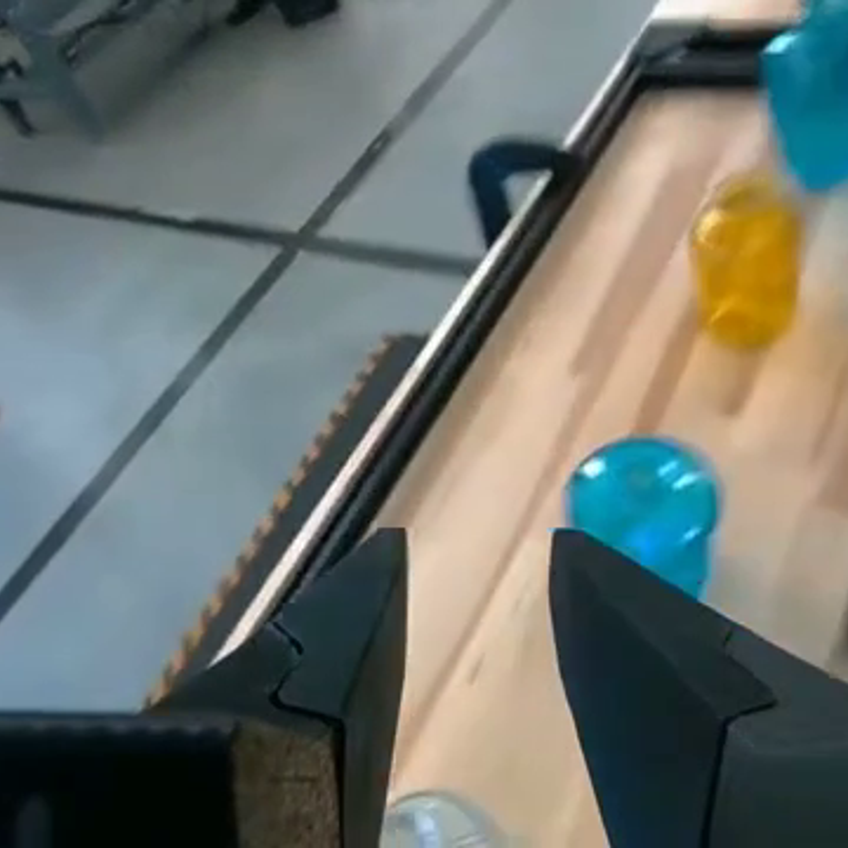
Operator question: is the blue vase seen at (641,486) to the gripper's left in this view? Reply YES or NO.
NO.
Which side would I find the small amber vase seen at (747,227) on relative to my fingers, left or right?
Right.
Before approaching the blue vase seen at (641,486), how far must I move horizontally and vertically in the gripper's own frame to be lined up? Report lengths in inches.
Right by 3.5in; down by 3.3in.
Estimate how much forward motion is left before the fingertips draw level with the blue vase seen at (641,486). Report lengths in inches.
8.5in.
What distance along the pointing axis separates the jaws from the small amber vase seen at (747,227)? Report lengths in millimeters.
347mm.
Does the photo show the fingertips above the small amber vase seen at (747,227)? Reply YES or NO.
NO.
